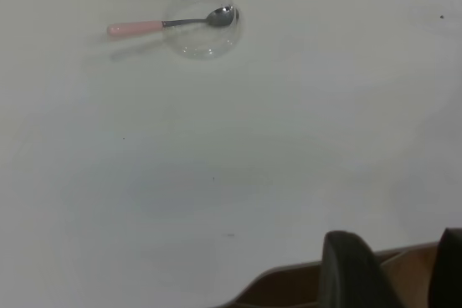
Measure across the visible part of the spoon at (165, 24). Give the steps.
True size ≈ 14.2 cm
Opposite edges: (108, 34), (234, 14)
Apparent size = √((234 − 108)² + (34 − 14)²) = 128 px
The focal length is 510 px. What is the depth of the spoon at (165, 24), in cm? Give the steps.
Depth = focal length × true size / apparent size = 510 × 14.2 / 128 = 56.6 cm
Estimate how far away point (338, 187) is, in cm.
49.2
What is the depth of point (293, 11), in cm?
58.2
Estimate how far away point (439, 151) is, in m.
0.50
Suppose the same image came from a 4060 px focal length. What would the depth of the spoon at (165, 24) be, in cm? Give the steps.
Depth = focal length × true size / apparent size = 4060 × 14.2 / 128 = 450.4 cm
